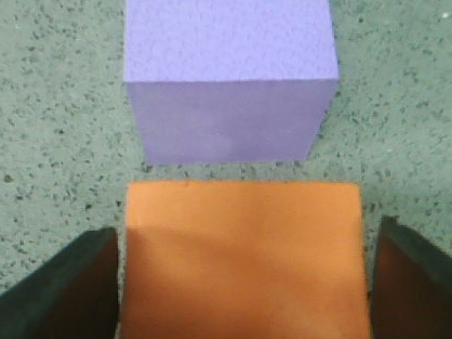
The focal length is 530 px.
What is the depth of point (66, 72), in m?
0.213
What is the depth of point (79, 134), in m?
0.202
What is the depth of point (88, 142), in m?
0.201
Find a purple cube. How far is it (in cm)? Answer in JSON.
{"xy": [230, 65], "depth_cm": 14.8}
